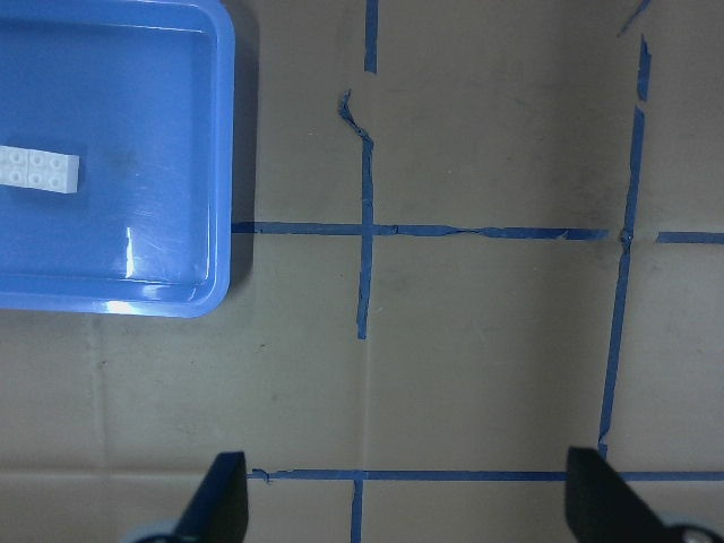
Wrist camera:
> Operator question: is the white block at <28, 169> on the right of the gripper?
No.
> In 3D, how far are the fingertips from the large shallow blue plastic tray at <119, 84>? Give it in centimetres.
41.9 centimetres away.
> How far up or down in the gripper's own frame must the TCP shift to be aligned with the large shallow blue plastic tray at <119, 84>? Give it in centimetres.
It's 19.0 centimetres up.
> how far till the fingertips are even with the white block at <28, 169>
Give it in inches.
Approx. 11.3 inches.
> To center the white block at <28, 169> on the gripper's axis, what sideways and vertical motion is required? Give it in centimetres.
It's 29.2 centimetres left and 11.8 centimetres up in the gripper's frame.
